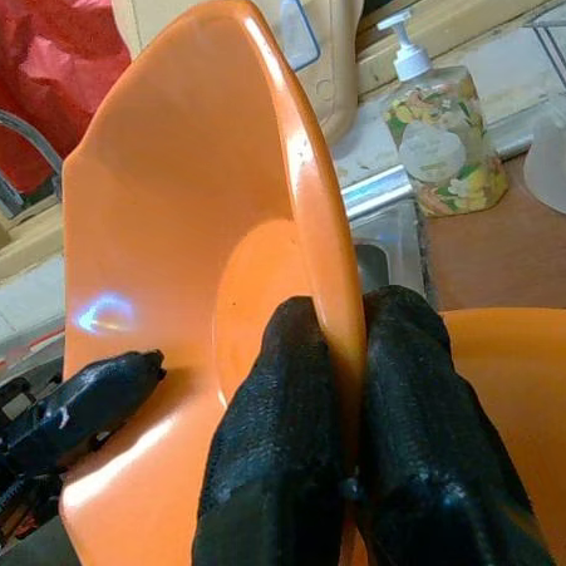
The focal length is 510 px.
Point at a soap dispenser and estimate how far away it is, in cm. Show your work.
Pixel: (432, 113)
Edge pixels: (397, 13), (467, 211)
Size in pixels = √((467 − 397)² + (211 − 13)²) = 210 px
Real size ≈ 17.6 cm
Depth = focal length × real size ÷ size in pixels = 510 × 17.6 ÷ 210 = 42.7 cm
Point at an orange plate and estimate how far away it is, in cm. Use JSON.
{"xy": [203, 211], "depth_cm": 20.3}
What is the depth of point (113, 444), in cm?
22.5
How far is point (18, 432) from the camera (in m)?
0.210
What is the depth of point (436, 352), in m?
0.071
